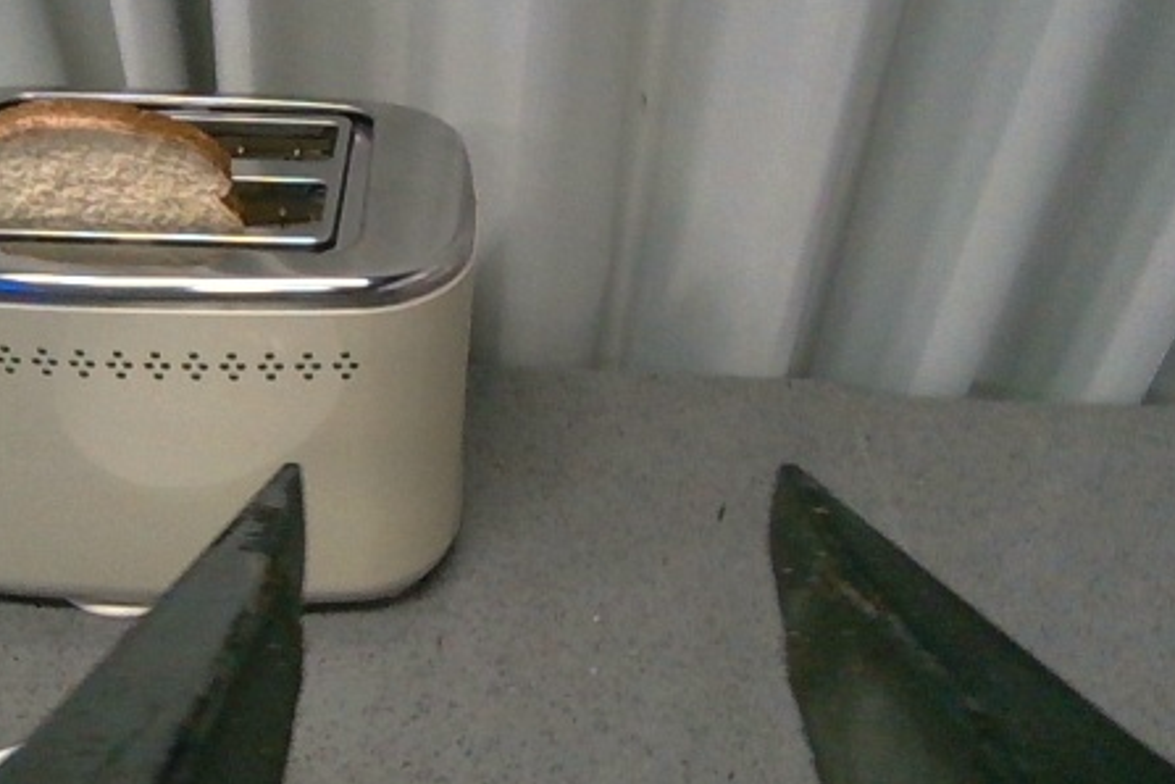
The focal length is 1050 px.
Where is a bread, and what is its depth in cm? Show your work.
Pixel: (98, 169)
Endpoints: (104, 229), (110, 105)
Span in pixels = √((110 − 104)² + (229 − 105)²) = 124 px
Actual span ≈ 4.5 cm
Depth = focal length × actual span / span in pixels = 1050 × 4.5 / 124 = 38.1 cm
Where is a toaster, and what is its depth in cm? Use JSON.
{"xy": [156, 380], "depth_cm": 37.6}
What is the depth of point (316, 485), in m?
0.407
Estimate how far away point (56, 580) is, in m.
0.437
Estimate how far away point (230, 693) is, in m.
0.071
